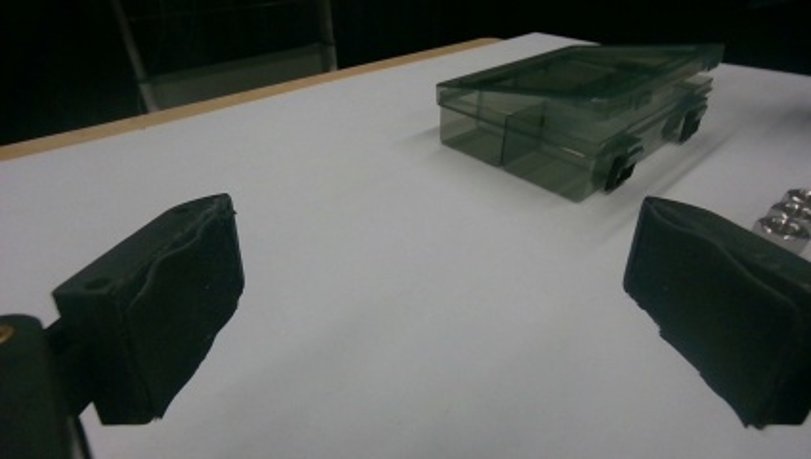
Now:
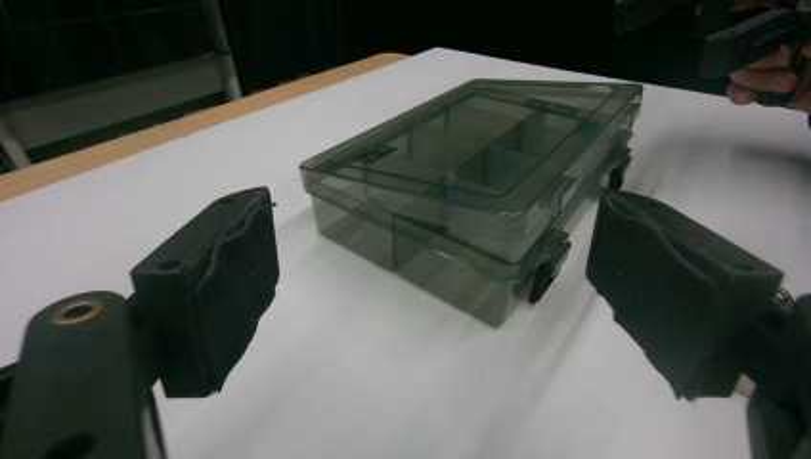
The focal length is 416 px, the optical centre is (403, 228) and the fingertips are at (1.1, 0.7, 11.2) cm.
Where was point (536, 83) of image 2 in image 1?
[627, 46]
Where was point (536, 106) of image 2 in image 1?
[626, 67]
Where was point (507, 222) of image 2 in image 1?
[595, 108]
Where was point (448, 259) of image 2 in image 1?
[548, 159]
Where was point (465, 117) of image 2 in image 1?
[561, 71]
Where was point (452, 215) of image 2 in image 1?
[548, 117]
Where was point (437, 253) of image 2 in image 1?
[539, 156]
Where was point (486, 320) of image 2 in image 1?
[570, 197]
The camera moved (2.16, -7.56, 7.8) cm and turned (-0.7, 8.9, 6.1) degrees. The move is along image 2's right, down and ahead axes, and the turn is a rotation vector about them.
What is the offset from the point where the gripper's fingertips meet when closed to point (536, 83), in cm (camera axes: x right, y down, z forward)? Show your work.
In image 1: (627, 46)
Lens distortion: small
With the camera's turn undone = (627, 46) rotated by (0.7, -8.9, -6.1) degrees = (532, 34)
Shift in y = 34 − 83 = -49 px
Pixels from centre = 34 − 228 = -194 px
Depth = (focal length × move down − pixels from centre × move ahead) / shift = (416 × (-7.56) − (-194) × 7.8) / (-49) = (-3144.96 − (-1513.2)) / (-49) = -1631.76 / (-49) = 33.3 cm
Right of the camera = (x − centre x) × depth / focal length = (536 − 403) × 33.3 / 416 = 10.6 cm
Down from the camera = (y − centre y) × depth / focal length = (83 − 228) × 33.3 / 416 = -11.6 cm
From the fingertips = (right, down, depth) − fingertips = (10.6, -11.6, 33.3) − (1.1, 0.7, 11.2) = (9.5, -12.3, 22.1) cm
If I closed now, would that point be between the fingertips? no
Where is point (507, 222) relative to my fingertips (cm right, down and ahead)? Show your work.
In image 1: (595, 108)
Lens distortion: small
With the camera's turn undone = (595, 108) rotated by (0.7, -8.9, -6.1) degrees = (509, 94)
Shift in y = 94 − 222 = -128 px
Pixels from centre = 94 − 228 = -134 px
Depth = (focal length × move down − pixels from centre × move ahead) / shift = (416 × (-7.56) − (-134) × 7.8) / (-128) = (-3144.96 − (-1045.2)) / (-128) = -2099.76 / (-128) = 16.4 cm
Right of the camera = (x − centre x) × depth / focal length = (507 − 403) × 16.4 / 416 = 4.1 cm
Down from the camera = (y − centre y) × depth / focal length = (222 − 228) × 16.4 / 416 = -0.2 cm
From the fingertips = (right, down, depth) − fingertips = (4.1, -0.2, 16.4) − (1.1, 0.7, 11.2) = (3.0, -0.9, 5.2) cm
If I closed now, would that point be between the fingertips? no
